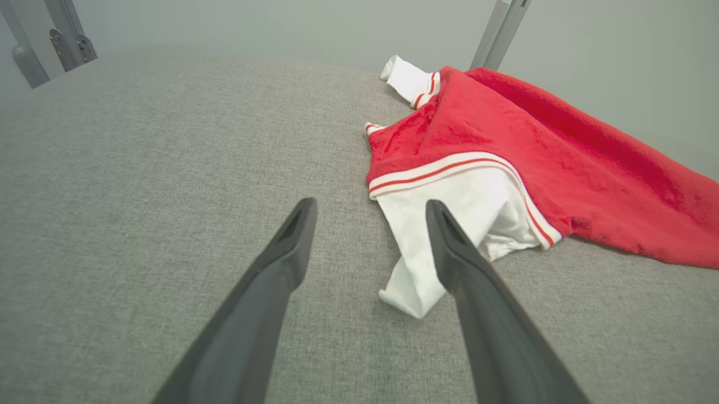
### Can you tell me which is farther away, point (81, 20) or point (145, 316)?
point (81, 20)

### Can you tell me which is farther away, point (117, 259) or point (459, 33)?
point (459, 33)

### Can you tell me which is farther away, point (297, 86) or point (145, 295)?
point (297, 86)

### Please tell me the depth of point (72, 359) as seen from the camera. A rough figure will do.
11 cm

